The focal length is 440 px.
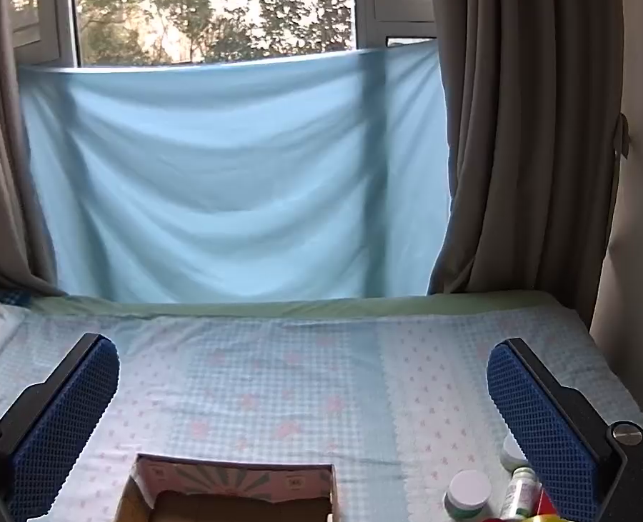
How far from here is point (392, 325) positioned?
104.8 cm

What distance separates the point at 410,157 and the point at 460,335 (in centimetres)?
51.5

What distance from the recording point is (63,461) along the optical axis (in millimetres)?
81

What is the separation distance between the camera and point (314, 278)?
1376 mm

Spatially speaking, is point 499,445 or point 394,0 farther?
point 394,0

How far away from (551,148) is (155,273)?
123.3 cm

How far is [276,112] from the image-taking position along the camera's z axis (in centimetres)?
114.2

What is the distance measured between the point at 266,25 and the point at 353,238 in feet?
2.20

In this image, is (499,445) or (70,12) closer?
(499,445)

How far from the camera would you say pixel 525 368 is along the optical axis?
0.10 meters

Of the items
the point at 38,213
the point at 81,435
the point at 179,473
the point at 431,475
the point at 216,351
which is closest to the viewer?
the point at 81,435

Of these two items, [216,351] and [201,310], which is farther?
[201,310]

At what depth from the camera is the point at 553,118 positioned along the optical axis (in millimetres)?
922

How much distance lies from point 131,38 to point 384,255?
100.9cm

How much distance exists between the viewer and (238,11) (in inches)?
41.16

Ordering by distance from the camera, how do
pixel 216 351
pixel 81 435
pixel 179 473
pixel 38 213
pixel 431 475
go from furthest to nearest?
pixel 38 213, pixel 216 351, pixel 431 475, pixel 179 473, pixel 81 435

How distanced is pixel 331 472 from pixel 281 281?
0.82 metres

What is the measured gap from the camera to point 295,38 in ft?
3.56

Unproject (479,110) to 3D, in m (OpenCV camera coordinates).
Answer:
(0.358, -0.331, 0.903)

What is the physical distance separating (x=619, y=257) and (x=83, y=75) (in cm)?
161.4

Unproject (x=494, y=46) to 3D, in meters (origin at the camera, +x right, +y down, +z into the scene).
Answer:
(0.386, -0.462, 0.829)

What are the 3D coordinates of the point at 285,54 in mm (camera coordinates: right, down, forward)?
(-96, -562, 1104)

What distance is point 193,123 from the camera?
1152 millimetres
